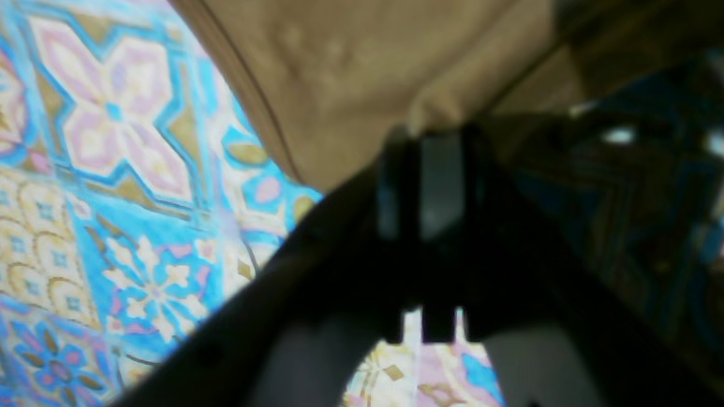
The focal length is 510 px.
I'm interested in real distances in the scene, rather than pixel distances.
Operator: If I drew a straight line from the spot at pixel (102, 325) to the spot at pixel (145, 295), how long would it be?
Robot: around 4.8 cm
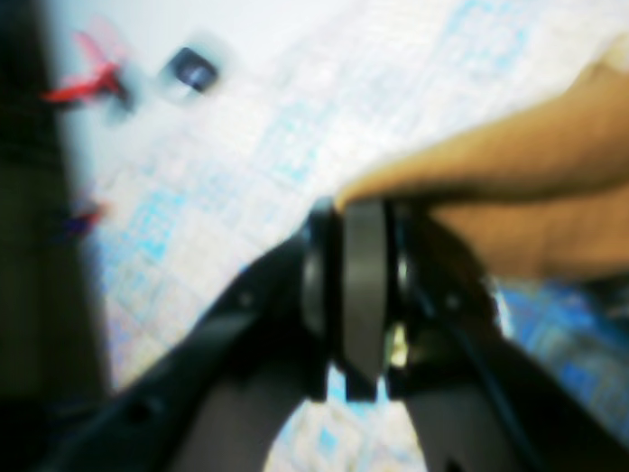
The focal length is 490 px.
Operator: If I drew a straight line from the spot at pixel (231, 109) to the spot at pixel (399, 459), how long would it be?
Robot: around 48.3 cm
